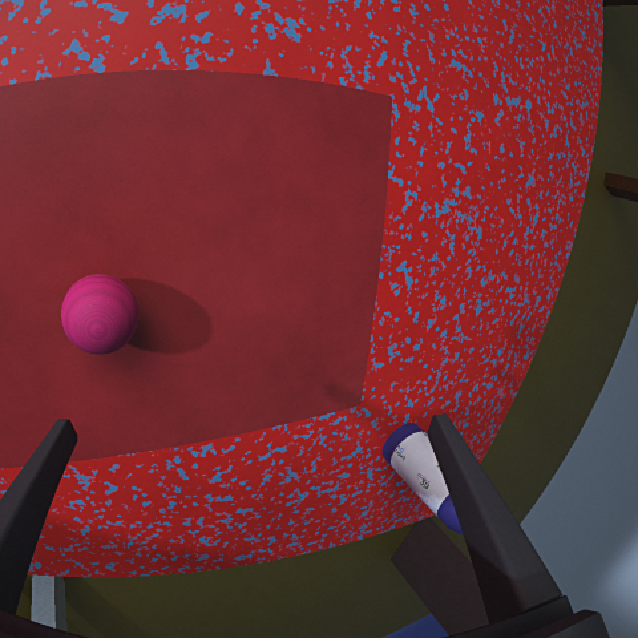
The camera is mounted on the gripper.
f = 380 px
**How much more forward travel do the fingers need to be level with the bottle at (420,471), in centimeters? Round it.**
11 cm forward.

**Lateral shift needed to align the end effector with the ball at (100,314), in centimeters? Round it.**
Just about 7 cm left.

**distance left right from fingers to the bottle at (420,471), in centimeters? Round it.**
Best guess: 13 cm right.

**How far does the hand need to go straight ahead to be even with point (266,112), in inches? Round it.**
About 6 in.

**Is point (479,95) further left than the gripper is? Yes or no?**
No.

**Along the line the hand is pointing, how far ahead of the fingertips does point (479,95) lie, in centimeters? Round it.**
About 21 cm.

